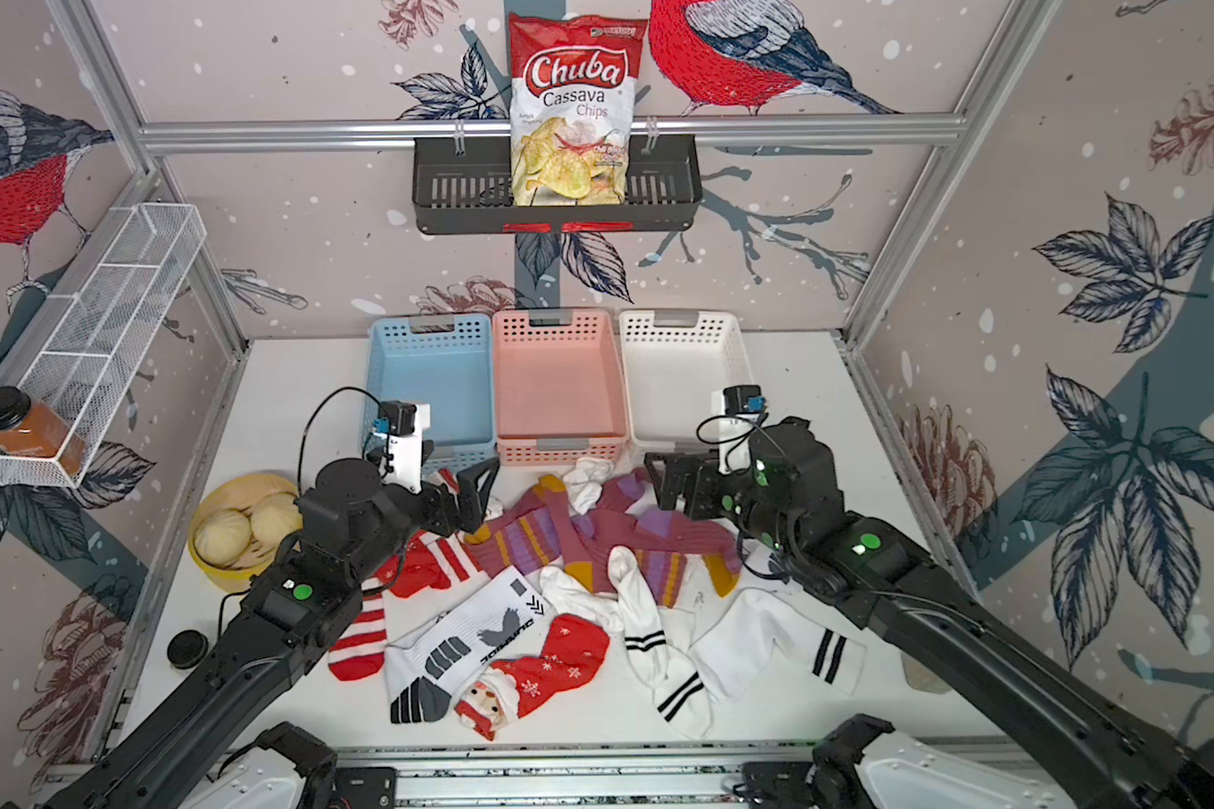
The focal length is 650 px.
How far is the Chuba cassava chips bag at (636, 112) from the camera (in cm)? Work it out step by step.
Actual span ≈ 23.8 cm
Edges: (625, 203), (648, 20)
Span in pixels = √((648 − 625)² + (203 − 20)²) = 184 px
Distance = focal length × actual span ÷ span in pixels = 650 × 23.8 ÷ 184 = 84.1 cm
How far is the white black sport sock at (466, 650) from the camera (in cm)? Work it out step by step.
Actual span ≈ 23.2 cm
Edges: (387, 698), (544, 603)
Span in pixels = √((544 − 387)² + (698 − 603)²) = 184 px
Distance = focal length × actual span ÷ span in pixels = 650 × 23.2 ÷ 184 = 82.0 cm
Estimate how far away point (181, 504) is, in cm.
106.8
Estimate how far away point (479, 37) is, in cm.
88.5
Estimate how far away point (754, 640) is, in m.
0.860
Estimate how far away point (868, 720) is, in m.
0.682
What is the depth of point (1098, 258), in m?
0.753
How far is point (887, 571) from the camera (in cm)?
52.4
